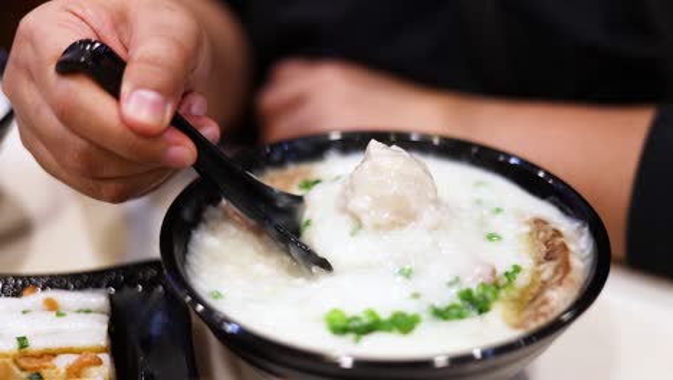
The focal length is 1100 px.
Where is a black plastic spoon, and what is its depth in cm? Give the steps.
Position in the image: (209, 160)
Edge pixels: (71, 45), (330, 264)
Size in pixels = sqrt((330 - 71)^2 + (264 - 45)^2) = 339 px
Physical size ≈ 12.9 cm
Depth = focal length * physical size / size in pixels = 1100 * 12.9 / 339 = 41.9 cm
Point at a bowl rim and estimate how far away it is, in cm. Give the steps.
Position in the image: (432, 360)
Edge pixels: (168, 274), (609, 265)
Size in pixels = sqrt((609 - 168)^2 + (274 - 265)^2) = 441 px
Physical size ≈ 14.8 cm
Depth = focal length * physical size / size in pixels = 1100 * 14.8 / 441 = 36.9 cm
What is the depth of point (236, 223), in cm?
43.8
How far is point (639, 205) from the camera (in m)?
0.529
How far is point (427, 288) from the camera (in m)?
0.390
